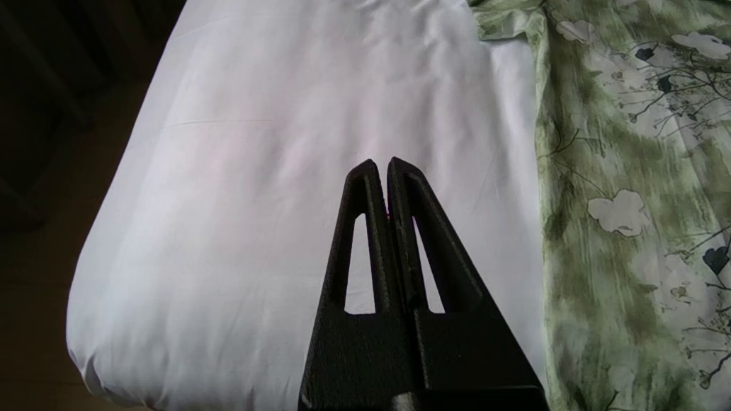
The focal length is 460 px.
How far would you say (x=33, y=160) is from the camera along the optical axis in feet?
3.772

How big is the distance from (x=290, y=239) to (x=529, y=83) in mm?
274

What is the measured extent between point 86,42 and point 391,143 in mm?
1313

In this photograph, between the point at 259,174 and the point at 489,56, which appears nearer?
the point at 259,174

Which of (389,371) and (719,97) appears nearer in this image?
(389,371)

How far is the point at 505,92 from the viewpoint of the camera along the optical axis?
0.436 meters

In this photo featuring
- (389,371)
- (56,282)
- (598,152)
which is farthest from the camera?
(56,282)

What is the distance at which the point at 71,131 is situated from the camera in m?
1.275

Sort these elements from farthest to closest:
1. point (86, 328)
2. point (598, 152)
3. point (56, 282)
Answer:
point (56, 282)
point (598, 152)
point (86, 328)

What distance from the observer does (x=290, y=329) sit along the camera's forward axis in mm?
300

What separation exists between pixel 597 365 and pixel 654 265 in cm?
8.8

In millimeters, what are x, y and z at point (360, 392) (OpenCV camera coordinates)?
(-1, 29, 71)

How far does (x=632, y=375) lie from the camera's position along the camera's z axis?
302 millimetres

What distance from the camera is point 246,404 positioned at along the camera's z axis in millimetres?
294

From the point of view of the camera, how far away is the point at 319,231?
1.118ft

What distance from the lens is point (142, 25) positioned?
141.3cm

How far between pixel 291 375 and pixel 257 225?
0.362 ft

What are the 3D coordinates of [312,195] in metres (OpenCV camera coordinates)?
(-0.043, -0.008, 0.358)

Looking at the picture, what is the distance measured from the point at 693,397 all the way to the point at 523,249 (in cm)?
13.3

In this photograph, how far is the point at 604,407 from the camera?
0.297 meters

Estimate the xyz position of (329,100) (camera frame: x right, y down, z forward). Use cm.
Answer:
(-3.4, -9.7, 41.7)

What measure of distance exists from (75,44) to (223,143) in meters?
1.209
